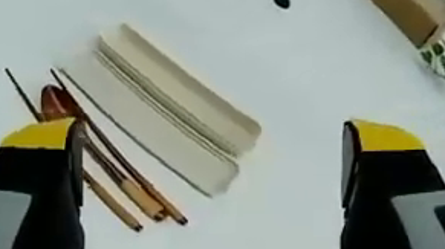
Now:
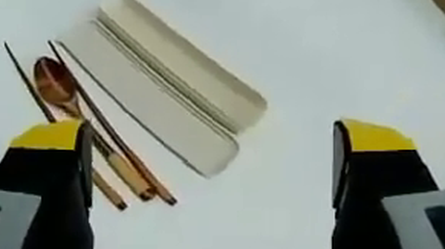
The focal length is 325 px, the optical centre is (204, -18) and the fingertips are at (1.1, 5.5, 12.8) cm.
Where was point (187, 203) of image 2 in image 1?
[197, 223]
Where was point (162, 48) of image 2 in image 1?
[162, 78]
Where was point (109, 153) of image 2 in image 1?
[121, 179]
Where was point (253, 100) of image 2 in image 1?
[246, 126]
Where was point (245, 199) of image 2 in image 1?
[248, 217]
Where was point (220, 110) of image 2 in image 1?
[220, 136]
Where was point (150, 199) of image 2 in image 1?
[163, 220]
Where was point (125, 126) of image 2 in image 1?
[132, 153]
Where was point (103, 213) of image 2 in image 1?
[117, 231]
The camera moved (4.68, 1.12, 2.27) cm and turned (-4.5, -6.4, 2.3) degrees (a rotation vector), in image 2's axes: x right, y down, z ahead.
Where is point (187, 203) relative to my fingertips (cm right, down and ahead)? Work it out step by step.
Match in image 1: (197, 223)
Lens distortion: large, but it has little effect on this depth
With the camera's turn undone = (197, 223) rotated by (4.5, 6.4, -2.3) degrees = (242, 186)
Shift in x = 242 - 187 = 55 px
Pixels from centre = 242 - 204 = 38 px
Depth = (focal length × move right - pixels from centre × move ahead) / shift = (325 × 4.68 - 38 × 2.27) / 55 = (1521 - 86.26) / 55 = 1434.74 / 55 = 26.1 cm
Right of the camera ≈ -1.6 cm
Down from the camera ≈ 21.5 cm
From the fingertips = (right, down, depth) - fingertips = (-1.6, 21.5, 26.1) - (1.1, 5.5, 12.8) = (-2.7, 16.0, 13.3) cm
Is that point where the fingertips would close? no
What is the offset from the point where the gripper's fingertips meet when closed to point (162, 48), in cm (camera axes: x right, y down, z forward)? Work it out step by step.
Match in image 1: (162, 78)
Lens distortion: small
With the camera's turn undone = (162, 78) rotated by (4.5, 6.4, -2.3) degrees = (202, 51)
Shift in x = 202 - 162 = 40 px
Pixels from centre = 202 - 204 = -2 px
Depth = (focal length × move right - pixels from centre × move ahead) / shift = (325 × 4.68 - (-2) × 2.27) / 40 = (1521 - (-4.54)) / 40 = 1525.54 / 40 = 38.1 cm
Right of the camera ≈ -4.9 cm
Down from the camera ≈ 7.9 cm
From the fingertips = (right, down, depth) - fingertips = (-4.9, 7.9, 38.1) - (1.1, 5.5, 12.8) = (-6.0, 2.4, 25.3) cm
Is that point where the fingertips would close? no
